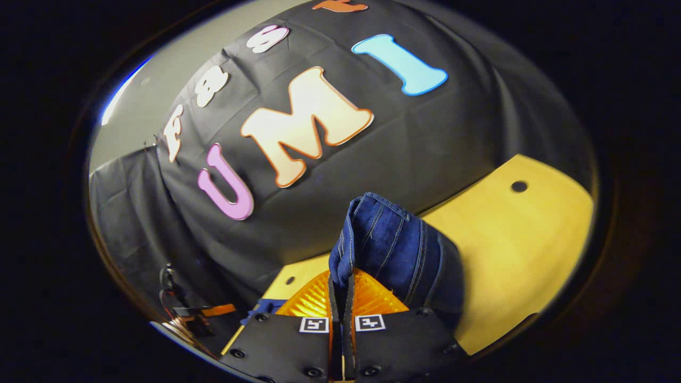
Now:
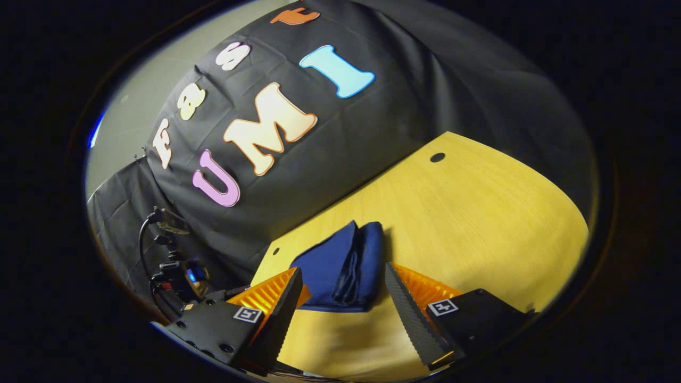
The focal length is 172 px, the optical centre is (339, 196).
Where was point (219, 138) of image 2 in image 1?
[236, 131]
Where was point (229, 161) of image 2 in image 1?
[244, 162]
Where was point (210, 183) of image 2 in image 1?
[218, 188]
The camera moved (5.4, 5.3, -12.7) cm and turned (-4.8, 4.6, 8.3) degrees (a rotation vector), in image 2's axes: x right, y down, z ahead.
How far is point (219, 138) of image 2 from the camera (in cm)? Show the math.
Match in image 1: (236, 131)
Lens distortion: too large to triangulate
Depth by eye: about 61.6 cm
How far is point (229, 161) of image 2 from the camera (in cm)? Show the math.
Match in image 1: (244, 162)
Lens distortion: too large to triangulate
Depth by eye: about 66.1 cm
